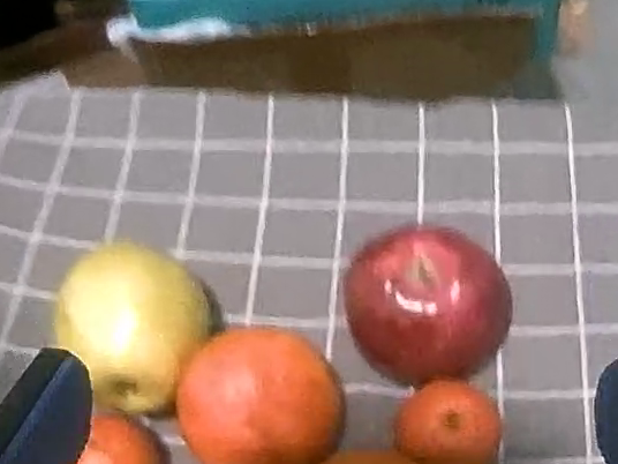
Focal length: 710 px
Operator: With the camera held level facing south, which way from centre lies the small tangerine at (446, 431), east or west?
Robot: West.
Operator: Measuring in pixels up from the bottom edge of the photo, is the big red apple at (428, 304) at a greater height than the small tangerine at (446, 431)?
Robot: Yes.
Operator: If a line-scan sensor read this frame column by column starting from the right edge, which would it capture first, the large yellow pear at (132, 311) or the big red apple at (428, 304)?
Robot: The big red apple.
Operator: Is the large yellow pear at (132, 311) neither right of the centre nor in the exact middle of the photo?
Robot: Yes.
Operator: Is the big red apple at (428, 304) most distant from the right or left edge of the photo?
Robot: Left.
